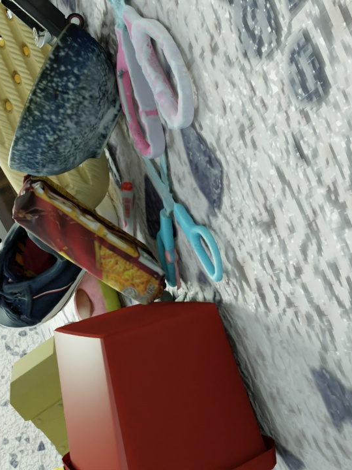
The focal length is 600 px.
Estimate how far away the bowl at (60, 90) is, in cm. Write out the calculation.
Endpoints: (82, 27), (16, 171)
Physical span ≈ 11.7 cm
Apparent span = √((82 - 16)² + (171 - 27)²) = 158 px
Distance = focal length × physical span / apparent span = 600 × 11.7 / 158 = 44.4 cm
